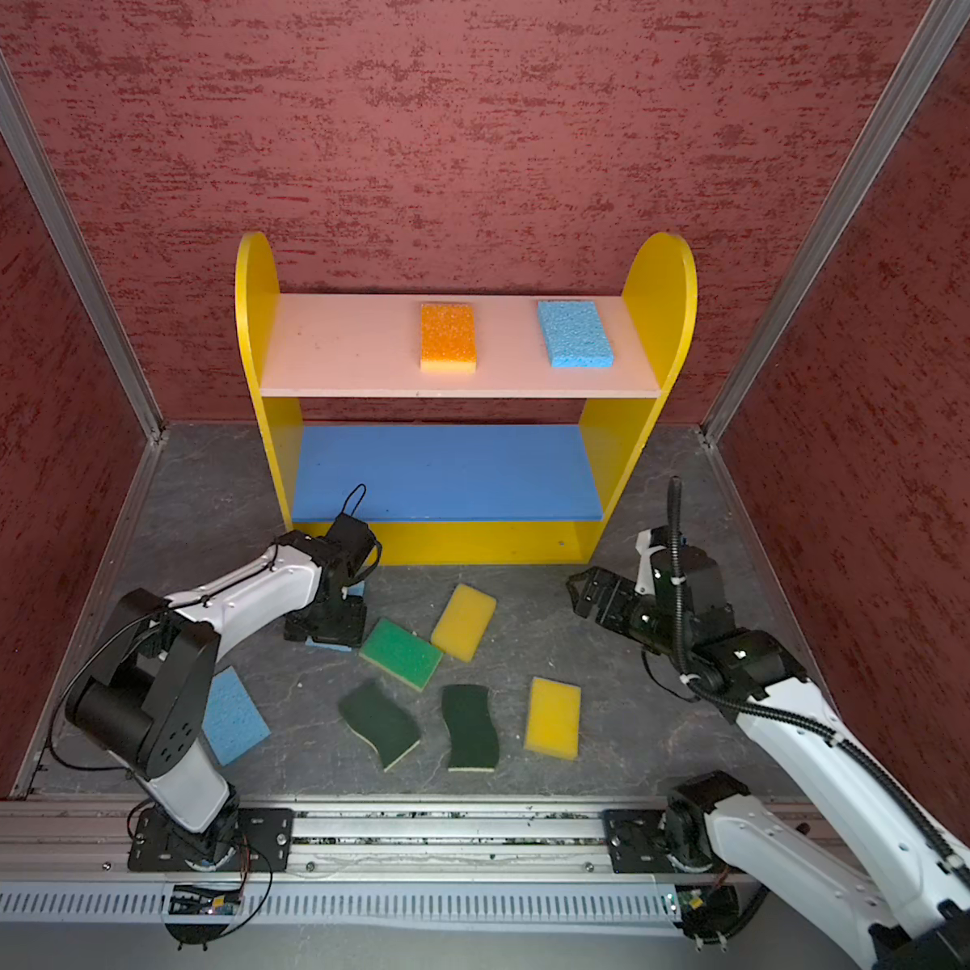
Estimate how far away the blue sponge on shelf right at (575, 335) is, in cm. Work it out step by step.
Opposite edges: (543, 335), (607, 335)
True size ≈ 8.3 cm
Size in the image = 607 - 543 = 64 px
Focal length ≈ 590 px
Distance = focal length × true size / size in the image = 590 × 8.3 / 64 = 76.5 cm
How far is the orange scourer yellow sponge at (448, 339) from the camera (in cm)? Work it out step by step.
Opposite edges: (418, 339), (478, 339)
True size ≈ 7.6 cm
Size in the image = 478 - 418 = 60 px
Distance = focal length × true size / size in the image = 590 × 7.6 / 60 = 74.7 cm
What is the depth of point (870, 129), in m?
0.810
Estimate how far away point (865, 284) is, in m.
0.863
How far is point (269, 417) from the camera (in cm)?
74.4
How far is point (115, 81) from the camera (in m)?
0.781
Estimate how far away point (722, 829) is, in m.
0.626
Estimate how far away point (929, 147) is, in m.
0.758
